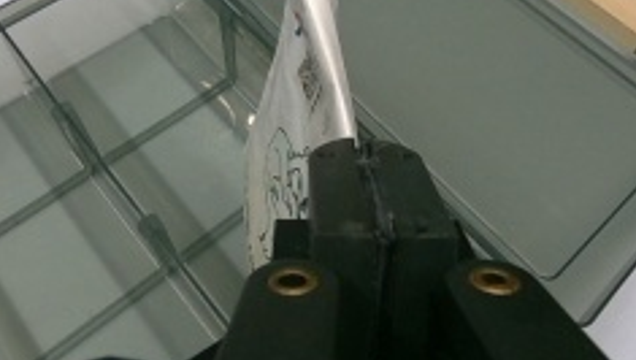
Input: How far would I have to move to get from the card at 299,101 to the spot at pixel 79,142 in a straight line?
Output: 123 mm.
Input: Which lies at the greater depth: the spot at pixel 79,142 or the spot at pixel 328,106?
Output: The spot at pixel 79,142.
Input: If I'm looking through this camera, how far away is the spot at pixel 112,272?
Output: 196 mm.
